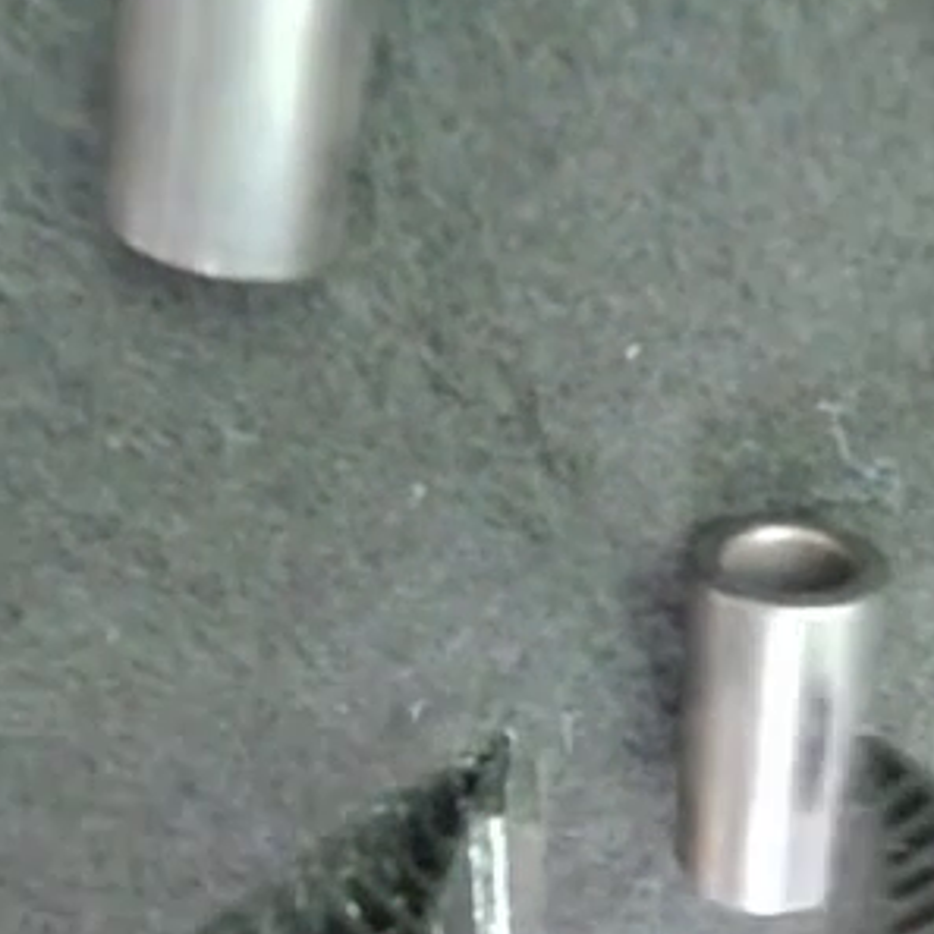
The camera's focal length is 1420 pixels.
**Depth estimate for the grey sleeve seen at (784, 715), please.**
Around 13.3 centimetres

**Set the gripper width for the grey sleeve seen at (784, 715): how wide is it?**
Around 1.7 centimetres

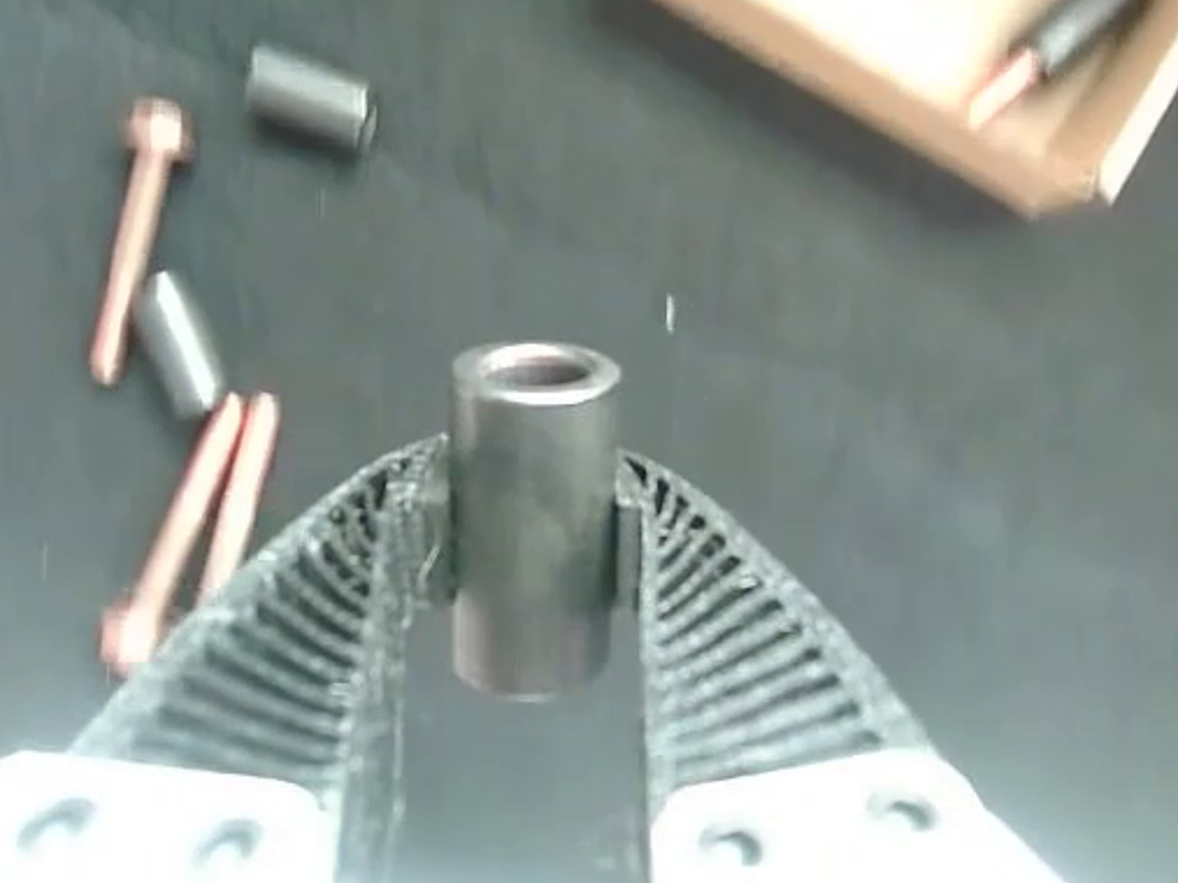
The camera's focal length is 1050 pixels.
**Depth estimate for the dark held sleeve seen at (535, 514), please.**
Around 11.9 centimetres

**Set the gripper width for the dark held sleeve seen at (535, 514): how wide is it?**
Around 1.9 centimetres

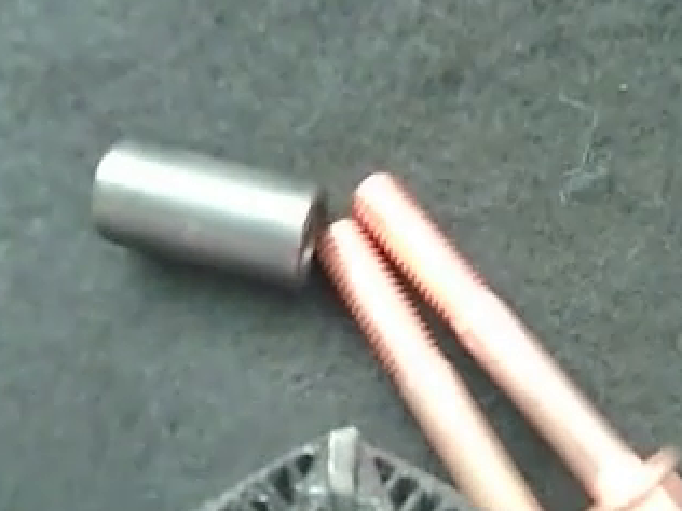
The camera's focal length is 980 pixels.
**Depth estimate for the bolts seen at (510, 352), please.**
Around 15.8 centimetres

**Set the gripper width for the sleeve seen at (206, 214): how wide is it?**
Around 1.8 centimetres

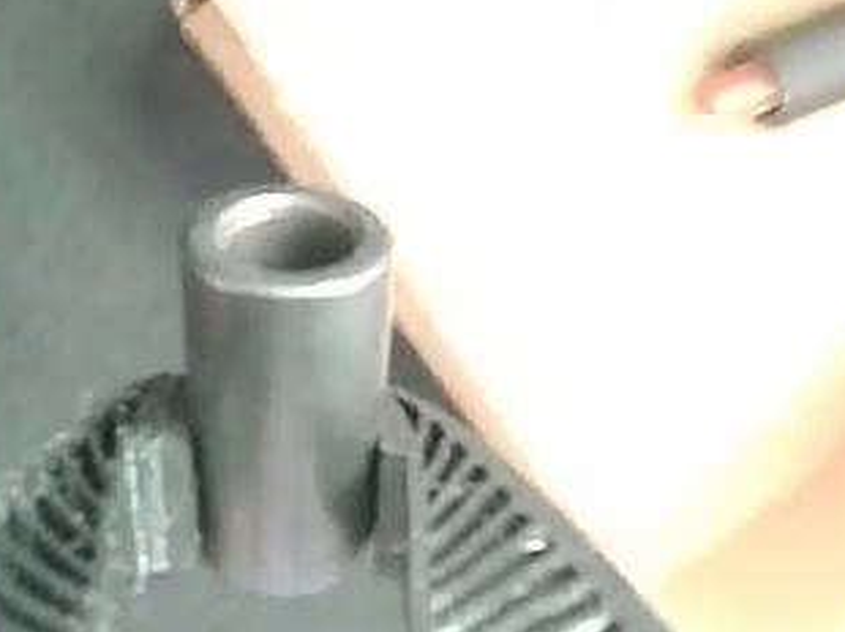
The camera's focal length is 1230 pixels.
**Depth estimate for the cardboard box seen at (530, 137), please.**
Around 22.2 centimetres

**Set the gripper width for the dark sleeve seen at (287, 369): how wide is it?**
Around 1.9 centimetres

